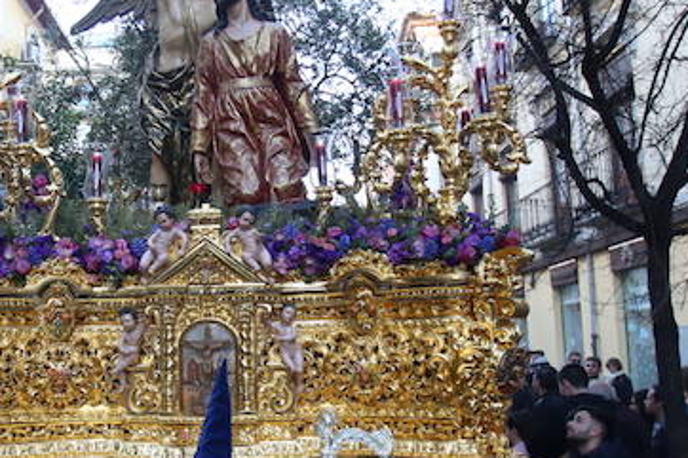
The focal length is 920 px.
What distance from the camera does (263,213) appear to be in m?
5.47

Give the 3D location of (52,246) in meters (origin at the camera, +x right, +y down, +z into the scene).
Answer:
(-1.52, 0.09, 4.65)

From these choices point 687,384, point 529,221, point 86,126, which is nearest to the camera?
point 687,384

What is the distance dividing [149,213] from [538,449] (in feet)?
10.4

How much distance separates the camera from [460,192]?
5.04 meters

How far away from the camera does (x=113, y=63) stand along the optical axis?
13.5 meters

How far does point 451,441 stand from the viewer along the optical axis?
4.52m

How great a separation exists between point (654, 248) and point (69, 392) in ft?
12.5

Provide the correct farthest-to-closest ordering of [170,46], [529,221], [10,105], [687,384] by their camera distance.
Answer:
[529,221] > [687,384] > [170,46] > [10,105]

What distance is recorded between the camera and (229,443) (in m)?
1.94

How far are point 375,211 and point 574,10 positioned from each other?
2.56 meters

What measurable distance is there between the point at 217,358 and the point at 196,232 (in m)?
0.66

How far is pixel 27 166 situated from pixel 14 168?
84mm

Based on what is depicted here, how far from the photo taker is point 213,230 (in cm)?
469

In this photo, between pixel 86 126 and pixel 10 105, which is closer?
pixel 10 105

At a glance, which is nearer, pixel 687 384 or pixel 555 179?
pixel 687 384

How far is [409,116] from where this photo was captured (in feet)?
17.9

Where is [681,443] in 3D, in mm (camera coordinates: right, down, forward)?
(1962, 1275, 5687)

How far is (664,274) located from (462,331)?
2.06 meters

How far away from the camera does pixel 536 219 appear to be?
19.0m

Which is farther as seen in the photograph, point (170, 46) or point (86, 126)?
point (86, 126)

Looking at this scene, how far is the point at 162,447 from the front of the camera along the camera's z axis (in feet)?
14.5

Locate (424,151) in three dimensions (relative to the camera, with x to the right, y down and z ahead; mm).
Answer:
(442, -438, 5379)
